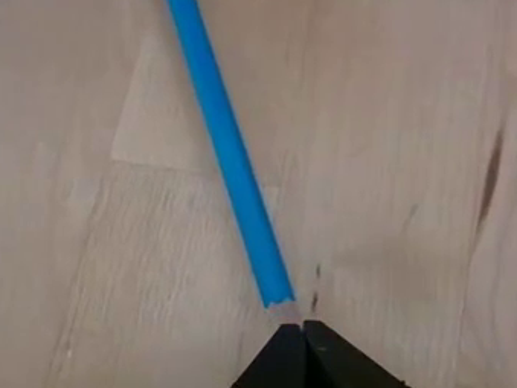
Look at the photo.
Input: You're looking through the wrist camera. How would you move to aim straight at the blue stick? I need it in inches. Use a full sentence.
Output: In its own frame, the gripper should go toward the blue stick by 0.2 inches left and 0.6 inches up.
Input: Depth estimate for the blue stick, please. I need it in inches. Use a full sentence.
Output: Measured from the camera, the blue stick is 4.3 inches away.
